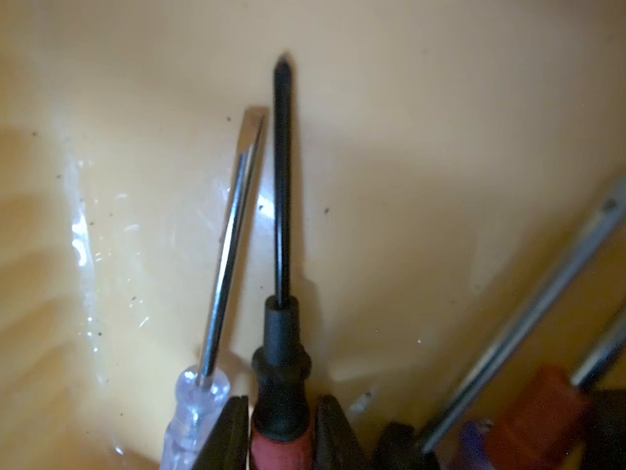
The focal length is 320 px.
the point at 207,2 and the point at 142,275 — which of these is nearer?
the point at 207,2

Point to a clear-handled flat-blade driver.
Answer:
[199, 419]

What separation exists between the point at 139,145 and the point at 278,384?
0.222ft

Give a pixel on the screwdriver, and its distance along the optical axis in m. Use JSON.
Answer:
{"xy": [281, 334], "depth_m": 0.084}

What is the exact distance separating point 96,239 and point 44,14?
5.3cm

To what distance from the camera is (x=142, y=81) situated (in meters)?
0.072

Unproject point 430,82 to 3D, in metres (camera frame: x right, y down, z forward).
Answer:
(0.023, -0.029, 0.068)

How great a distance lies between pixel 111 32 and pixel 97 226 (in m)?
0.047

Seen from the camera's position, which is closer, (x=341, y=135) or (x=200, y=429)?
(x=341, y=135)

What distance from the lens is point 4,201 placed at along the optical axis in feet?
0.230

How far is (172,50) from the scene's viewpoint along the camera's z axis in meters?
0.069

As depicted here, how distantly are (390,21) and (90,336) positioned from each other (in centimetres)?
11.7

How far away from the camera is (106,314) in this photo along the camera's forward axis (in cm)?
9.6

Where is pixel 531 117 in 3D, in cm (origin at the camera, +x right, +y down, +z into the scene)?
(4.2, -2.2, 6.9)

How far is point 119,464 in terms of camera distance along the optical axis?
4.49 inches

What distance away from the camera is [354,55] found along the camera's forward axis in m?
0.068

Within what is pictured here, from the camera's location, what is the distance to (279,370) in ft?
0.280

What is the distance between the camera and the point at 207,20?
0.067m
